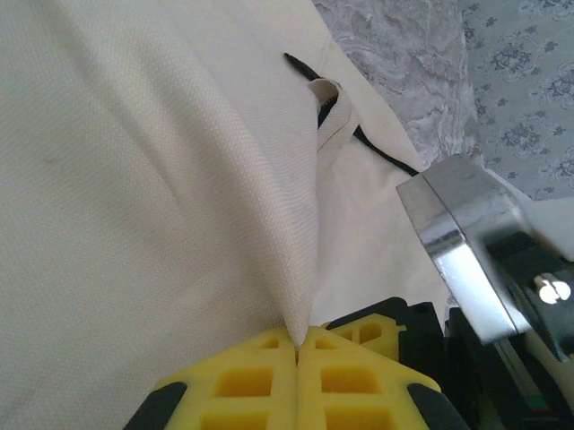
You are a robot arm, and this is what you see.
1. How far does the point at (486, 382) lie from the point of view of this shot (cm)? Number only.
9
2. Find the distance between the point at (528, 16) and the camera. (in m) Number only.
0.47
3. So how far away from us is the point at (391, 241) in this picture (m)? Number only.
0.30
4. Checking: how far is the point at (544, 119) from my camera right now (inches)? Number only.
20
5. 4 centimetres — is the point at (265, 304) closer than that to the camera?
no
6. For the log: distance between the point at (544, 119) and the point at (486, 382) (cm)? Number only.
54
